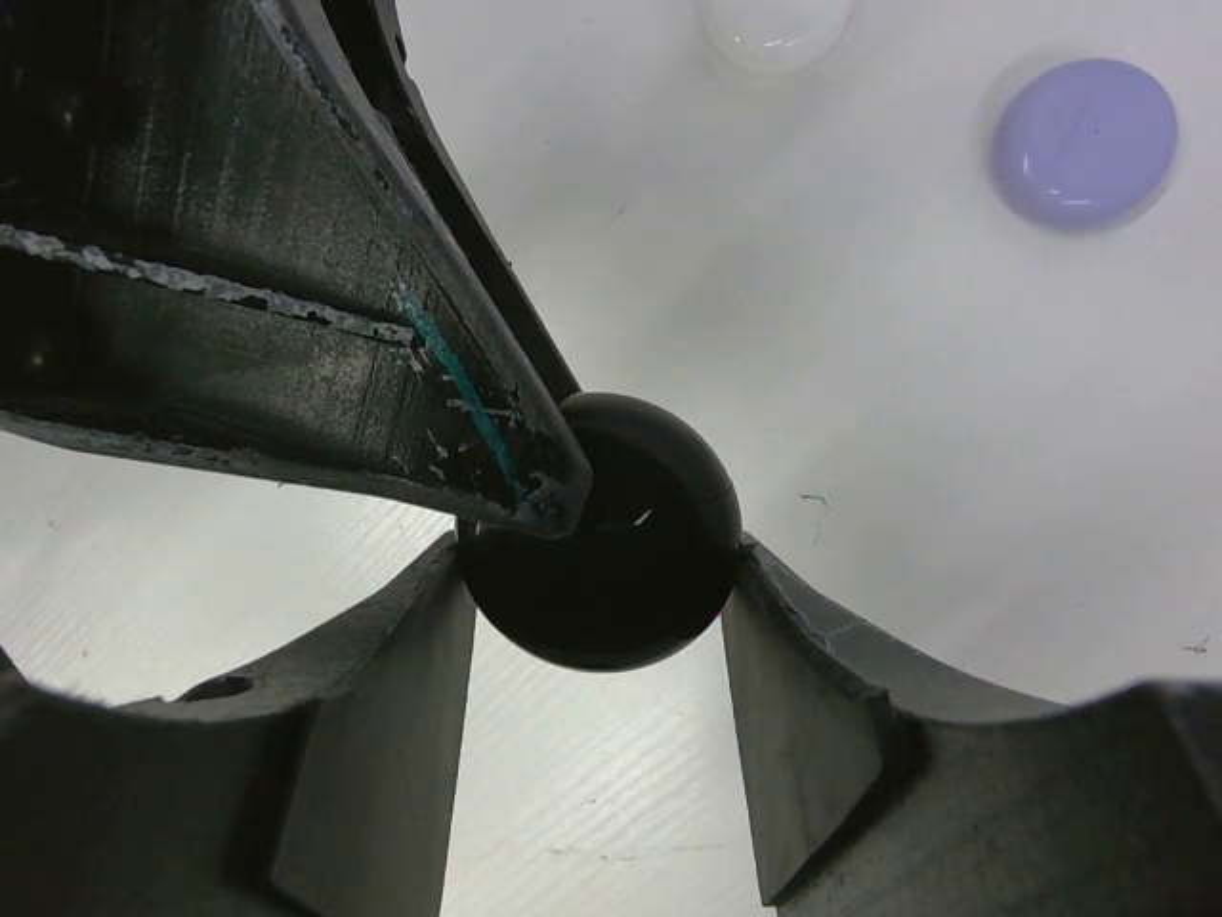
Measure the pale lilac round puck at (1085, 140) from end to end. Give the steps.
True size ≈ 4.9 cm
Opposite edges: (1085, 60), (1085, 226)
Size in pixels = 226 − 60 = 166 px
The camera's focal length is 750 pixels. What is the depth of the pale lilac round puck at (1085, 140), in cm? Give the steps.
Distance from the camera = focal length × true size / size in pixels = 750 × 4.9 / 166 = 22.1 cm
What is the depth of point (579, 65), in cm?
27.0
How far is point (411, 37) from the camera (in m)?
0.284
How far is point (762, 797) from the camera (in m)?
0.107
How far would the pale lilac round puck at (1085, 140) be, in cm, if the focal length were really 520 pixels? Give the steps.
Distance from the camera = focal length × true size / size in pixels = 520 × 4.9 / 166 = 15.3 cm
